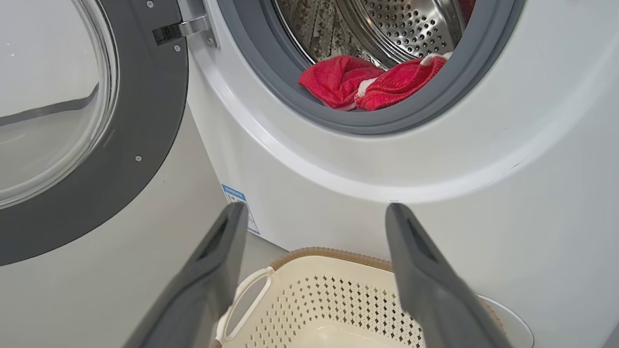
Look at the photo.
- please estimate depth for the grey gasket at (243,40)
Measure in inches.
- About 16.9 inches
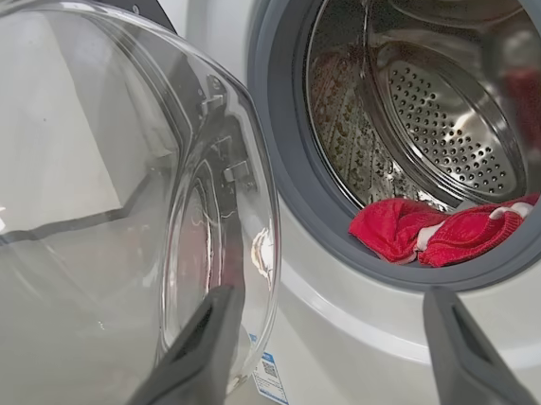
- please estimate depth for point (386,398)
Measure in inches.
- About 20.9 inches
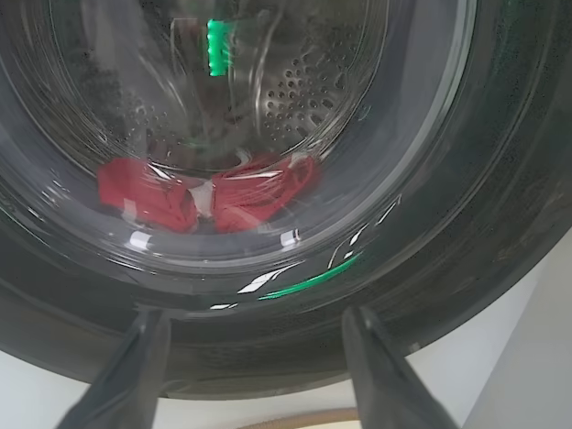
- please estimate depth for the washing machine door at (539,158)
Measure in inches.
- About 11.3 inches
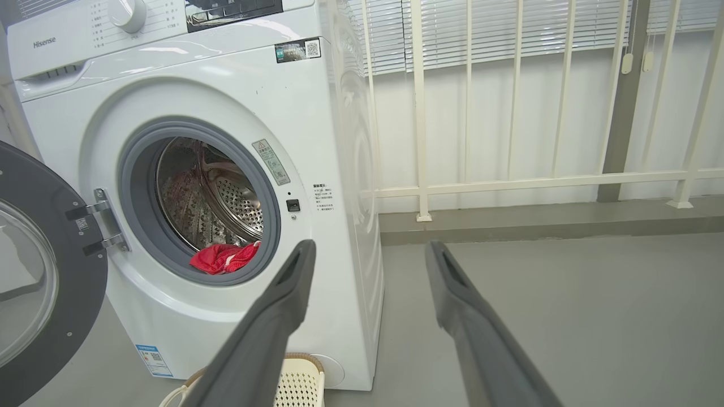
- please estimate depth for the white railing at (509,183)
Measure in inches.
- About 48.7 inches
